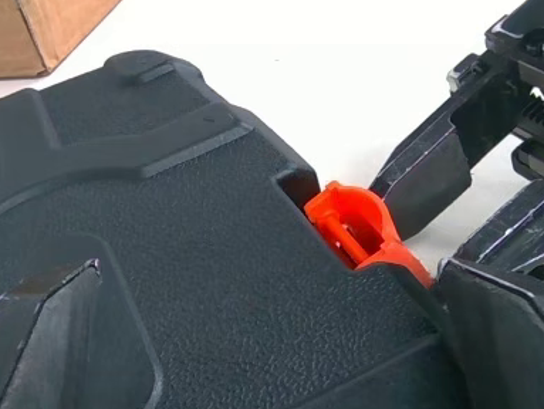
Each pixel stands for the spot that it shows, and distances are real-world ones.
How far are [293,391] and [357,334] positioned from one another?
0.63 inches

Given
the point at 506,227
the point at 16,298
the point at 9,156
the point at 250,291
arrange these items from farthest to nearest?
the point at 9,156 → the point at 506,227 → the point at 250,291 → the point at 16,298

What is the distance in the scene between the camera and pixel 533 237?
0.13 metres

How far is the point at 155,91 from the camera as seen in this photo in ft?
0.59

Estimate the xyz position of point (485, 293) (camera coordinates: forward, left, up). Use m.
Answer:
(0.088, -0.033, -0.014)

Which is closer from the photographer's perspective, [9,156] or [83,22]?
[9,156]

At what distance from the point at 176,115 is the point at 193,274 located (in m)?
0.07

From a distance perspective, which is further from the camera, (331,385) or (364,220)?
(364,220)

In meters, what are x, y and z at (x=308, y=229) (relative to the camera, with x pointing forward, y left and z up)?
(0.129, -0.008, -0.006)

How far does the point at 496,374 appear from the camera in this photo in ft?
0.28

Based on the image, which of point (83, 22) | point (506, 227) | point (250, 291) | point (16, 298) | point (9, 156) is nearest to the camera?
point (16, 298)

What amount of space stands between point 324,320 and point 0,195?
9.8cm

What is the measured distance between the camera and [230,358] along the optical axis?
0.324ft

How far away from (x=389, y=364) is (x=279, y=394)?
0.064 ft

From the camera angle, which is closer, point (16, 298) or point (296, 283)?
point (16, 298)

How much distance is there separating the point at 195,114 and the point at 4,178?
0.188 ft

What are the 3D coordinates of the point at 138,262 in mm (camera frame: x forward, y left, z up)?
(123, 30, -13)

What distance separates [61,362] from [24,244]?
0.07 metres

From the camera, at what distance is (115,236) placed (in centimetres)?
13.2

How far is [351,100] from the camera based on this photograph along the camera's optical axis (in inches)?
9.95

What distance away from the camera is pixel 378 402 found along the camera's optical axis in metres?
0.09

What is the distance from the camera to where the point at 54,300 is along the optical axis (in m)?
0.08

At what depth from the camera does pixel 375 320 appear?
10.3 cm
